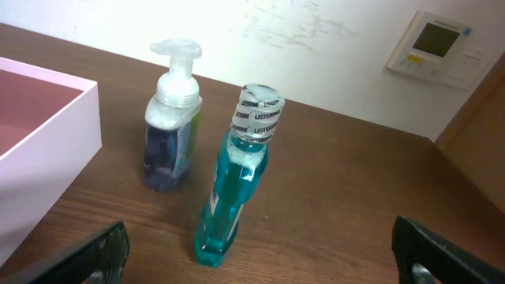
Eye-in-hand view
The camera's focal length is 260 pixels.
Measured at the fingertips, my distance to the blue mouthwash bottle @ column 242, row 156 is 93 millimeters.
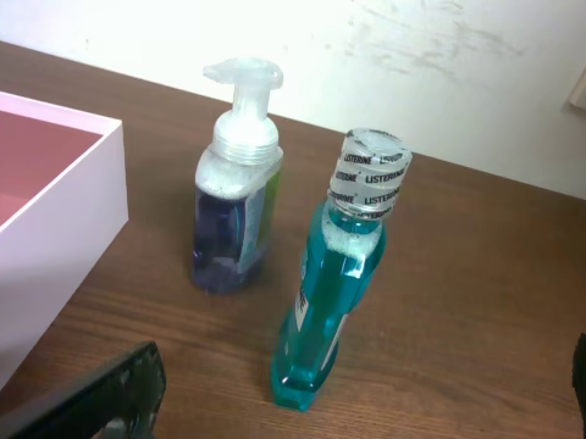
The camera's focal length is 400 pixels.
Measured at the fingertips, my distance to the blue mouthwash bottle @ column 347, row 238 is 94 millimeters.
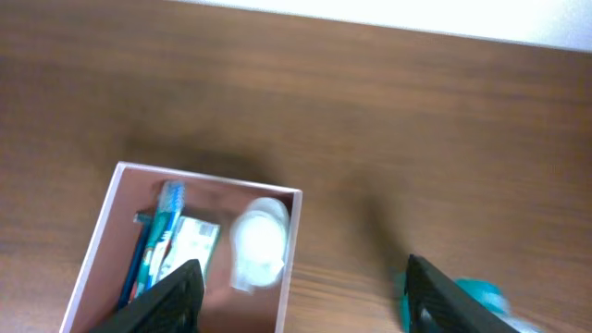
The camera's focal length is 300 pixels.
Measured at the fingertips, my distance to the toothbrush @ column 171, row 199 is 292 millimeters.
